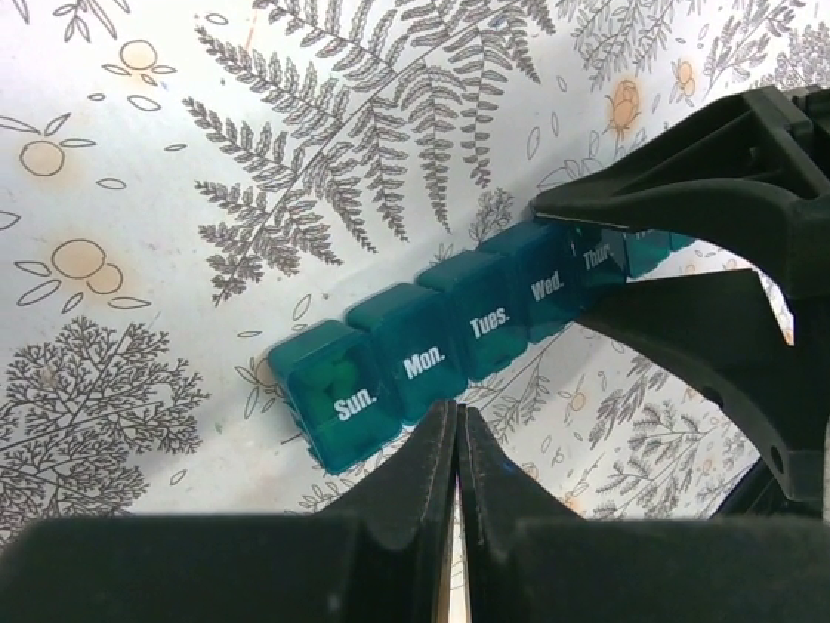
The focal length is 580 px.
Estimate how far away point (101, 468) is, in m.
0.16
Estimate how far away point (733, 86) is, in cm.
29.1
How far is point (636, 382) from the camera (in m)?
0.30
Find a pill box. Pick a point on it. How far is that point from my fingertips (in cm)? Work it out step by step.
Where the fingertips would meet: pixel (456, 417), depth: about 14.9 cm
Pill box: pixel (475, 281), depth: about 19.1 cm
Ahead = object depth - fingertip depth = 19.1 - 14.9 = 4.2 cm
Right of the fingertips: about 0.6 cm
Down from the fingertips: about -3.9 cm
Total distance = sqrt(ahead^2 + right^2 + down^2) = sqrt(4.2^2 + 0.6^2 + (-3.9)^2) = 5.8 cm
